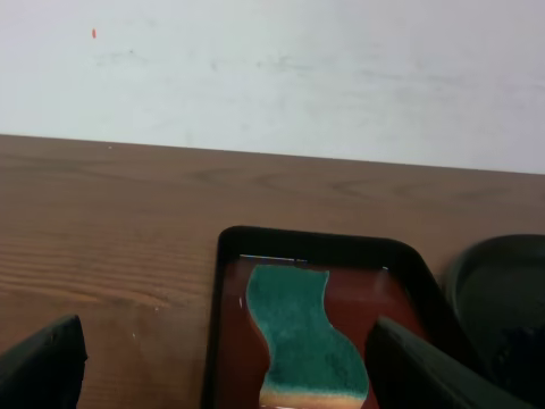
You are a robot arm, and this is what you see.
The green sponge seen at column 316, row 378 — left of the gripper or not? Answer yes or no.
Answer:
no
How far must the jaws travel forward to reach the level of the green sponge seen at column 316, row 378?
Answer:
around 3.8 inches
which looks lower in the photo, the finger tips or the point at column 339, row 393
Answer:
the point at column 339, row 393
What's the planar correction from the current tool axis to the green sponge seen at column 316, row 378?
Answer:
right 2.3 inches, down 5.4 inches
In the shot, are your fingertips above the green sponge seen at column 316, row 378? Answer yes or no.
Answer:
yes
